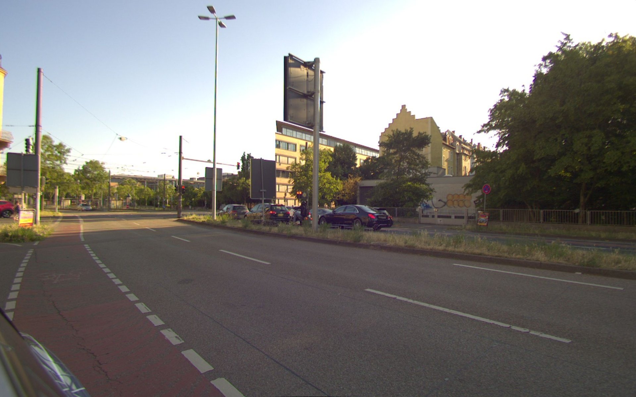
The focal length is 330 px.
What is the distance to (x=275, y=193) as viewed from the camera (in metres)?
17.4

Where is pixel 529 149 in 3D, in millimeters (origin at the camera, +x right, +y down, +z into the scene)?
(15545, -3363, 23777)

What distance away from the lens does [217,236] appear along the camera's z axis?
15.2 m

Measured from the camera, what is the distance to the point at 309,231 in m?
13.2

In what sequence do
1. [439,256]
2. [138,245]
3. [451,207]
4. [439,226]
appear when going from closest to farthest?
[439,256], [138,245], [439,226], [451,207]

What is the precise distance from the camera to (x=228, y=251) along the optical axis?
33.9 feet

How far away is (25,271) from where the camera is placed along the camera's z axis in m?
7.58

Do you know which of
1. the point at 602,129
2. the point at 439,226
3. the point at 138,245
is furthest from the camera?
the point at 439,226

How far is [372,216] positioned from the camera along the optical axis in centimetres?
1869

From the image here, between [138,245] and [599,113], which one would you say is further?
[599,113]

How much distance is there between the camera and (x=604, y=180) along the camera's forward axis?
21247 millimetres

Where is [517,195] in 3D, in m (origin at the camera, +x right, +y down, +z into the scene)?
(15.23, -0.15, 24.58)

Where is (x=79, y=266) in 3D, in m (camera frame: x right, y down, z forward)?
(-5.69, 1.64, 8.07)

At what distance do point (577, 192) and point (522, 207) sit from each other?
3.61 m

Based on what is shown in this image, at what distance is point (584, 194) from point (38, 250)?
27974 mm

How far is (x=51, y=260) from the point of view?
9.15 metres

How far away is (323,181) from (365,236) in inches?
1131

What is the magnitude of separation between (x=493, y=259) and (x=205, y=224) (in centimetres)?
1785

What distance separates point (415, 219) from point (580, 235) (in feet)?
40.1

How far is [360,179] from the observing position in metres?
56.0

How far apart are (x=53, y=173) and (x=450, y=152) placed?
77164 mm

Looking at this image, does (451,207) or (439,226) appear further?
(451,207)

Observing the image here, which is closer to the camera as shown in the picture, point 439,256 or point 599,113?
point 439,256
